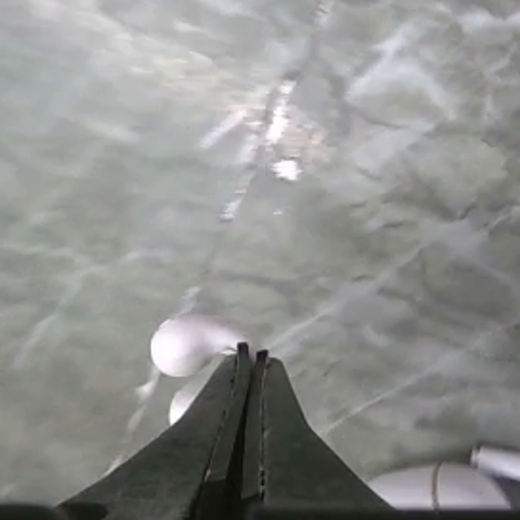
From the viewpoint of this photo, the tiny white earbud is 6 inches away.
